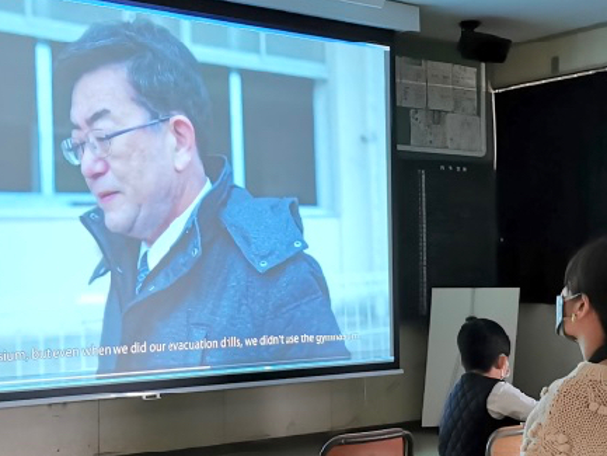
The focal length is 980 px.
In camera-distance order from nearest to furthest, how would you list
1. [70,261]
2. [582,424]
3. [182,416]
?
[582,424] < [70,261] < [182,416]

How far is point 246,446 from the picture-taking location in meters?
6.38

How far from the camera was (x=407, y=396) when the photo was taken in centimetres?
724

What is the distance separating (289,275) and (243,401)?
3.32 ft

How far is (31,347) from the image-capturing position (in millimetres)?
4854

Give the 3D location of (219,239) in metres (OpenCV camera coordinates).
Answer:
(-0.48, 0.06, 5.53)

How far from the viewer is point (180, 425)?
6029mm

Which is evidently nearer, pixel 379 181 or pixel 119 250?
pixel 119 250

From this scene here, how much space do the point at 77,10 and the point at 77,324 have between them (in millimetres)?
1642

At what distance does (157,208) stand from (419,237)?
8.37ft

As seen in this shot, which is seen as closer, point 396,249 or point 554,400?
point 554,400

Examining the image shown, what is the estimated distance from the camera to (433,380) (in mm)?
6978

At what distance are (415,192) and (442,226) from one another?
358mm

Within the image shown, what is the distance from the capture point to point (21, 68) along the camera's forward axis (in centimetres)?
492

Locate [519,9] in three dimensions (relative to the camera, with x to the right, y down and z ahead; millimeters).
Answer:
(1462, -1484, 6765)

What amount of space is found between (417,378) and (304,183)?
1.98 metres

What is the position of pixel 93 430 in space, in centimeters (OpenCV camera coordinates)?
(-123, 118, 563)

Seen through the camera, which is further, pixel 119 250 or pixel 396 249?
pixel 396 249

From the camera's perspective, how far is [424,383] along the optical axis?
7202 millimetres

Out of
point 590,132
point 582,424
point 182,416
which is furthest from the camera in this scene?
point 590,132

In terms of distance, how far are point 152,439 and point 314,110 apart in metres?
2.26

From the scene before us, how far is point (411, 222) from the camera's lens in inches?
283

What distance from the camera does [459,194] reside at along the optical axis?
7.50 metres
